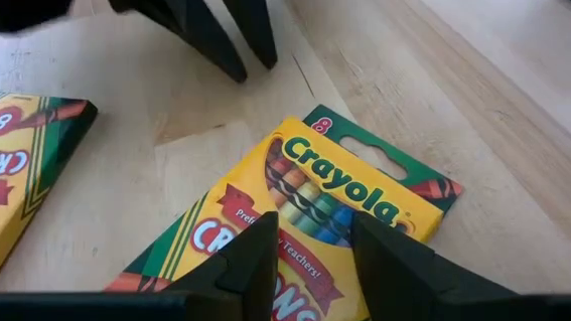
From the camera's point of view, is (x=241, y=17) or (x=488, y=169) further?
(x=241, y=17)

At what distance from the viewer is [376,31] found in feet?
0.56

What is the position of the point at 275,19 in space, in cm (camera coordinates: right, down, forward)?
(-0.6, -7.9, 18.4)

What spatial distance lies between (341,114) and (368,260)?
0.07 m

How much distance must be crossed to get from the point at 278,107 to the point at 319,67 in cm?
3.1

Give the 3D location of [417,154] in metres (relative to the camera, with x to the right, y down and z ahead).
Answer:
(0.053, -0.002, 0.132)

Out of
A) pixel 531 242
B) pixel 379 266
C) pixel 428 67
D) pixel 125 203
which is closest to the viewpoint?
pixel 379 266

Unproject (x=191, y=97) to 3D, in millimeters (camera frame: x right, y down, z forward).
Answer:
(-45, -31, 158)

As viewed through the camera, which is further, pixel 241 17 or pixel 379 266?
pixel 241 17

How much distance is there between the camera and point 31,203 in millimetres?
129

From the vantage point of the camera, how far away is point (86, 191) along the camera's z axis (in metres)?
0.14

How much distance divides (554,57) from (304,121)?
122 millimetres

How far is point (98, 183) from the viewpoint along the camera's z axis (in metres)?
0.14

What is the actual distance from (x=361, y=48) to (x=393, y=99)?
36mm

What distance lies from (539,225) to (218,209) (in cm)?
11.3

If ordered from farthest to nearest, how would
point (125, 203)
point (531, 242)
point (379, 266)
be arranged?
1. point (125, 203)
2. point (531, 242)
3. point (379, 266)

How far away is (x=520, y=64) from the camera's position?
15.2cm

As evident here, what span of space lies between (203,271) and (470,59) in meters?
0.16

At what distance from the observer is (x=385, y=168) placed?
4.96 inches

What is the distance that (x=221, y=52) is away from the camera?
0.464 feet

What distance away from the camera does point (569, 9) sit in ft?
0.55

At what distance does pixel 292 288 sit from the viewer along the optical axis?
0.316ft

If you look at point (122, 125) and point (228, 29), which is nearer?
point (122, 125)
